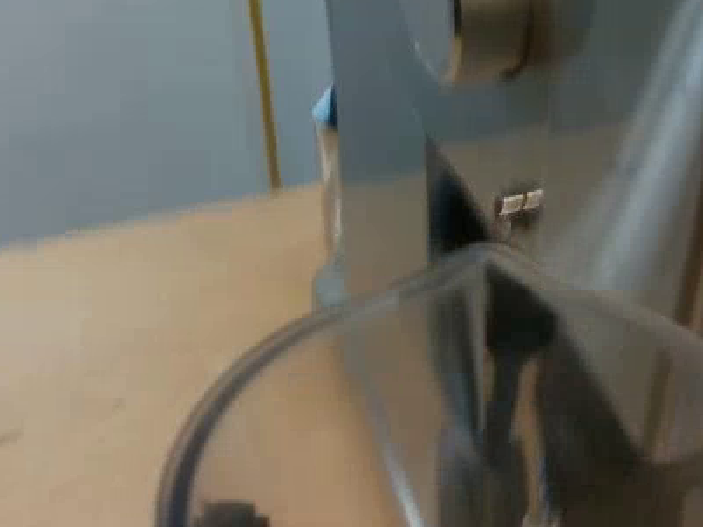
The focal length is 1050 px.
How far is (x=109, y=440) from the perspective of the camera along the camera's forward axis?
49.6cm

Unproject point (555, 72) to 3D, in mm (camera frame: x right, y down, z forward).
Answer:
(37, -34, 191)

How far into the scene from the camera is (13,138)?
1.029 m

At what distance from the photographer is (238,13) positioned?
1.015 meters

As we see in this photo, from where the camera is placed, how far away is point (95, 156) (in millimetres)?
1058

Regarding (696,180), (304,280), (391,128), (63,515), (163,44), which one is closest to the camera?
(696,180)

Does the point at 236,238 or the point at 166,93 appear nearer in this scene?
the point at 236,238

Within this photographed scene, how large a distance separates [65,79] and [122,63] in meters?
0.053

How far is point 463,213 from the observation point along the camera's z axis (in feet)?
0.915

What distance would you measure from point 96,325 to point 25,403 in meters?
0.059

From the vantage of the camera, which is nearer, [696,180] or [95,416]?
[696,180]

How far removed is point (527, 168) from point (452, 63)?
0.027 m

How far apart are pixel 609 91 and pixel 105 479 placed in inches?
14.35

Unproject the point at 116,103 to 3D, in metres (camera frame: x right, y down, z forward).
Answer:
(-0.219, -0.148, 1.033)

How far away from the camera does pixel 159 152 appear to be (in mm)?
1073

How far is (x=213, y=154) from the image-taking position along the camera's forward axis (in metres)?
1.089

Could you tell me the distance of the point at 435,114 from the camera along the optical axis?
0.872 feet

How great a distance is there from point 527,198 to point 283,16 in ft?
2.775

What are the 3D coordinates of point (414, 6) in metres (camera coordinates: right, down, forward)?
(0.013, -0.051, 0.216)

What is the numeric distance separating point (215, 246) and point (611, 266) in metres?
0.438

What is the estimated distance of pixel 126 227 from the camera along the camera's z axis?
624 mm

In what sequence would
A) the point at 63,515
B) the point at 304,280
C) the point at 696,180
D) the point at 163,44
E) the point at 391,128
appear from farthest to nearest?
the point at 163,44
the point at 304,280
the point at 63,515
the point at 391,128
the point at 696,180
